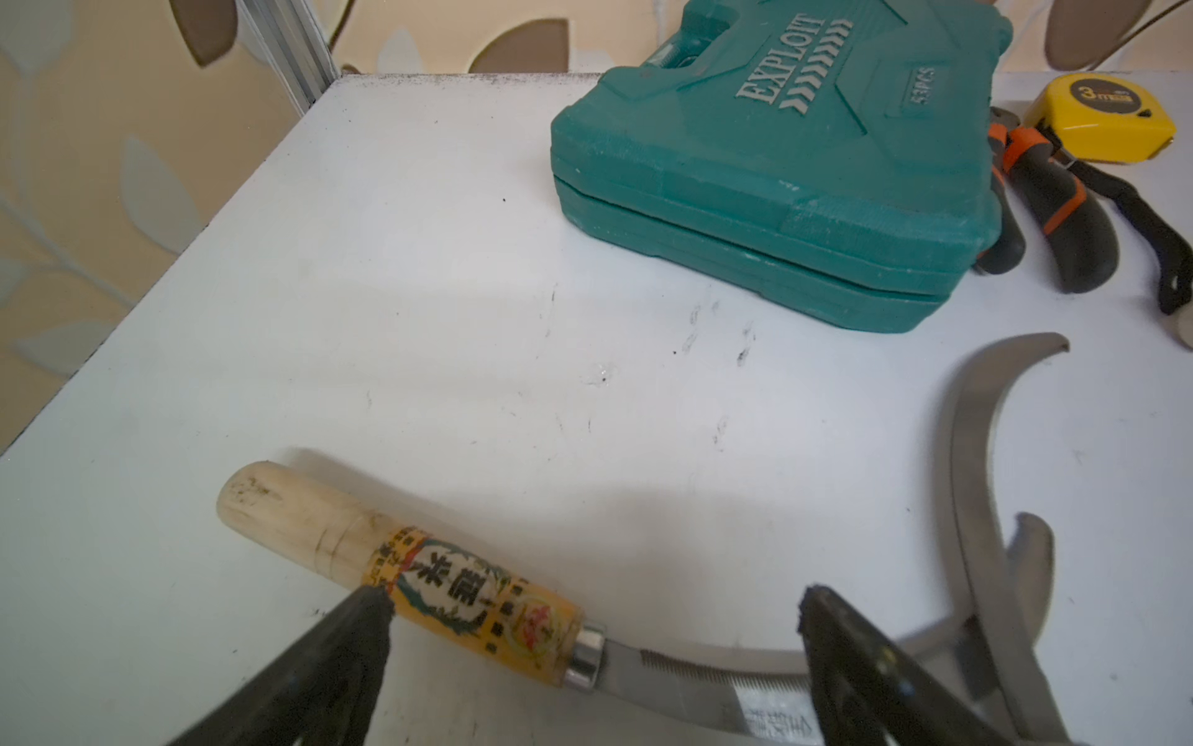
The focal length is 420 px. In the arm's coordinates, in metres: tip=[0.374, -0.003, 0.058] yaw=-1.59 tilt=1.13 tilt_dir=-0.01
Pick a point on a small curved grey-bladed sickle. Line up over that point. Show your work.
Small curved grey-bladed sickle: at (996, 366)
Where the gripper would land: (596, 632)
Gap right in the picture: about 0.172 m
Gap up in the picture: about 0.091 m
Picture right, in the arm's axes = (cos(yaw), sin(yaw)) = (cos(-1.59), sin(-1.59)) = (-0.019, -1.000)
Picture up, in the arm's axes = (-sin(yaw), cos(yaw)) = (1.000, -0.019)
Move = gap right * picture right + gap up * picture up = 0.172 * (-0.019, -1.000) + 0.091 * (1.000, -0.019) = (0.088, -0.174) m
New position = tip + move = (0.374, -0.003) + (0.088, -0.174) = (0.462, -0.177) m
Length of the move = sqrt(0.088^2 + (-0.174)^2) = 0.195 m
Lined up before the move (within 0.02 m)? 0.195 >= 0.02, so no
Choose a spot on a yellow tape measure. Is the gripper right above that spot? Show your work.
Yellow tape measure: at (1087, 104)
Where the gripper would land: (596, 632)
Gap right in the picture: about 0.289 m
Gap up in the picture: about 0.245 m
Picture right, in the arm's axes = (cos(yaw), sin(yaw)) = (cos(-1.59), sin(-1.59)) = (-0.019, -1.000)
Picture up, in the arm's axes = (-sin(yaw), cos(yaw)) = (1.000, -0.019)
Move = gap right * picture right + gap up * picture up = 0.289 * (-0.019, -1.000) + 0.245 * (1.000, -0.019) = (0.240, -0.294) m
New position = tip + move = (0.374, -0.003) + (0.240, -0.294) = (0.614, -0.297) m
Length of the move = sqrt(0.240^2 + (-0.294)^2) = 0.380 m
Lined up (within 0.02 m)? 0.380 >= 0.02, so no
